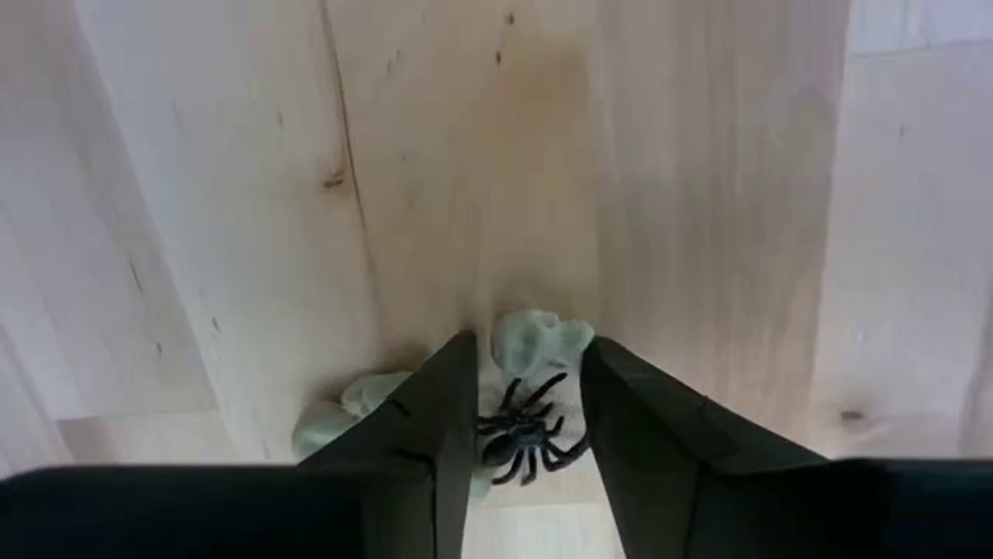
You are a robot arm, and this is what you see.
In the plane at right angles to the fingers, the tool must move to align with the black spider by 0.4 centimeters left and 1.6 centimeters down.
